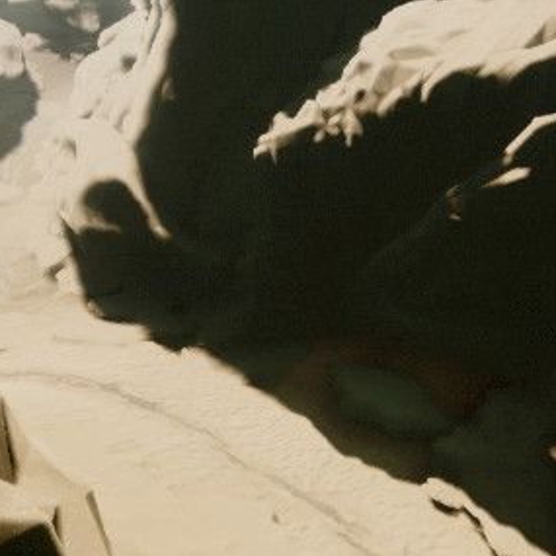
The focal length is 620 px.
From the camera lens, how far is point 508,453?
17023mm

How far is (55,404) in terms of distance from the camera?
18.3 m

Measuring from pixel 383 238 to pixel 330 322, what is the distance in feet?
15.3

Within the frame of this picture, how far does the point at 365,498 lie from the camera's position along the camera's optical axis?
16.9 meters

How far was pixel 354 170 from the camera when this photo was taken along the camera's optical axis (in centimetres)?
1844

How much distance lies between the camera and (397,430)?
61.8ft

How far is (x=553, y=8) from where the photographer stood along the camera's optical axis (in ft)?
50.2

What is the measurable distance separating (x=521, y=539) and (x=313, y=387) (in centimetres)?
845

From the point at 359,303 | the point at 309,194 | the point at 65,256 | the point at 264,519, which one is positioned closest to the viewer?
the point at 264,519

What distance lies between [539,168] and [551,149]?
0.55 meters

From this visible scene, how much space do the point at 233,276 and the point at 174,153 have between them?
18.3 feet

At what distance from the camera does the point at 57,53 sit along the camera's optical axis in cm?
5224

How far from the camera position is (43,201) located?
32858 millimetres

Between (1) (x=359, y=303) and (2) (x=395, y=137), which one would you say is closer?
(2) (x=395, y=137)

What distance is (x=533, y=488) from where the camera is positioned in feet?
52.7

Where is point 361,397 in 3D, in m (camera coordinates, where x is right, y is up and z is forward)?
(2.58, -3.89, 19.95)

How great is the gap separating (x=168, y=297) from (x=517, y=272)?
1511cm

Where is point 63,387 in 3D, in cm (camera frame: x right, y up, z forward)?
(-722, -371, 1994)

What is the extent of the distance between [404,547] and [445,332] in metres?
6.96

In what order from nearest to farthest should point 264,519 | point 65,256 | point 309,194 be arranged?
1. point 264,519
2. point 309,194
3. point 65,256

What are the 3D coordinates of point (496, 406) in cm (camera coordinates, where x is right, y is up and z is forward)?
(619, -382, 1844)

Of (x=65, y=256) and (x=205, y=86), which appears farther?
(x=65, y=256)
